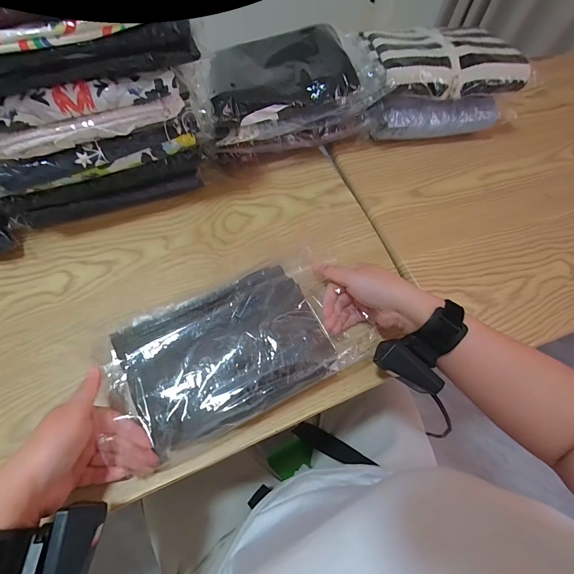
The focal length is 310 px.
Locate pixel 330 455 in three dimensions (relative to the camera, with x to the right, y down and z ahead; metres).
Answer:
(0.071, 0.277, 0.517)

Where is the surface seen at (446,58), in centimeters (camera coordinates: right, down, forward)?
(24.8, -35.5, 48.7)

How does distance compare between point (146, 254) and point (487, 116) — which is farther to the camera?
point (487, 116)

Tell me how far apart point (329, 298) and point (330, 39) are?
1.306 ft

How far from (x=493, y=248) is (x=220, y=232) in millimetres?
403

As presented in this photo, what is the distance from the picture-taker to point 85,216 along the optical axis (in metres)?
0.439

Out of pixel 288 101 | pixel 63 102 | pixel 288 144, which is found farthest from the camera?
pixel 288 144

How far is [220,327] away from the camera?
0.345 m

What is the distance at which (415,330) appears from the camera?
32.9 centimetres

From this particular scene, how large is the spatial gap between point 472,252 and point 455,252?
0.028 metres

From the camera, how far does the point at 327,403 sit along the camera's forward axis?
1.173 ft

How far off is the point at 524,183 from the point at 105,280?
2.202 feet

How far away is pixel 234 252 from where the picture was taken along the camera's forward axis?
43.6cm

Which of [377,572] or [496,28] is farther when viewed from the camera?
[496,28]

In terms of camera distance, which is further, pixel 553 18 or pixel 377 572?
pixel 553 18

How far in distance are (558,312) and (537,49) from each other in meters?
1.216

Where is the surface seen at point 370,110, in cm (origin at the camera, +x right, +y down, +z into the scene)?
(13.5, -28.4, 50.6)

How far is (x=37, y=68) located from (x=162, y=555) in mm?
616

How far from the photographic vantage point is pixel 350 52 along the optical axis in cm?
53.3

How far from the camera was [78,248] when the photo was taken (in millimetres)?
419

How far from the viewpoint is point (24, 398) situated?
33.7 centimetres

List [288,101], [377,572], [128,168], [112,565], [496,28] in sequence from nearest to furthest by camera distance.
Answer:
[377,572]
[128,168]
[288,101]
[112,565]
[496,28]

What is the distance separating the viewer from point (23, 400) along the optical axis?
0.336 m
